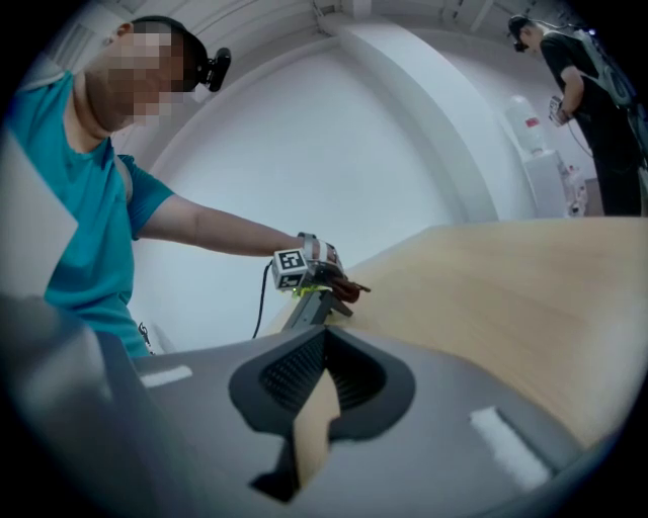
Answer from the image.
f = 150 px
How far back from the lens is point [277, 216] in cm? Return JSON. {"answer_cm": 92.0}
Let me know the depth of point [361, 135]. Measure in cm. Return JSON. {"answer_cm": 78.8}
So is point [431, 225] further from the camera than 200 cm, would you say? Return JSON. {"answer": false}
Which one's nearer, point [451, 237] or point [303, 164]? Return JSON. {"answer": "point [451, 237]"}
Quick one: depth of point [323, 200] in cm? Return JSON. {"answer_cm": 87.6}
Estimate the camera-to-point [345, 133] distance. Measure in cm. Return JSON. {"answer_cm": 79.8}
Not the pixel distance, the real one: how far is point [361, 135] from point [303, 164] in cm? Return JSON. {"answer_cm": 41.0}
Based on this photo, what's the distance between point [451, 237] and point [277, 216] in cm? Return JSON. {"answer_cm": 90.5}
